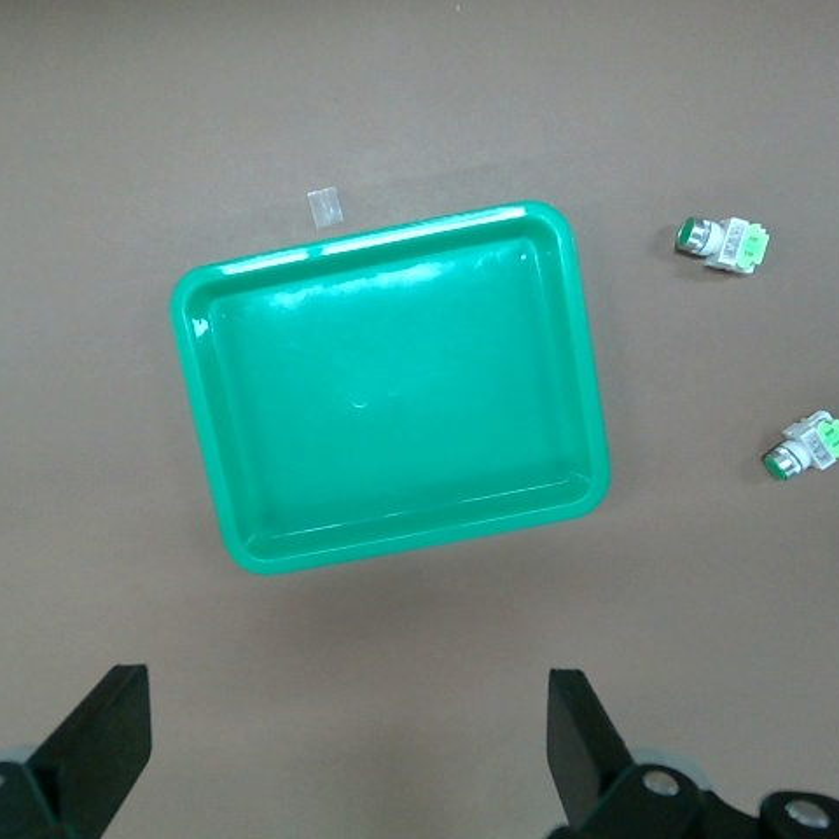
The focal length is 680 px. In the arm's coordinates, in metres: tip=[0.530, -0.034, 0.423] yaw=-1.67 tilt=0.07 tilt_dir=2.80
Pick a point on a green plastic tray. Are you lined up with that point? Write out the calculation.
Green plastic tray: at (394, 385)
Where the gripper would land: (390, 417)
Gap right in the image ~ 0.003 m
Gap up in the image ~ 0.028 m
Image right, in the arm's axes = (cos(yaw), sin(yaw)) = (cos(-1.67), sin(-1.67)) = (-0.099, -0.995)
Image up, in the arm's axes = (-sin(yaw), cos(yaw)) = (0.995, -0.099)
Move = gap right * image right + gap up * image up = 0.003 * (-0.099, -0.995) + 0.028 * (0.995, -0.099) = (0.028, -0.006) m
Goal = tip + move = (0.530, -0.034) + (0.028, -0.006) = (0.558, -0.040) m
Distance to move = sqrt(0.028**2 + (-0.006)**2) = 0.029 m
Lined up (within 0.02 m)? 0.029 >= 0.02, so no
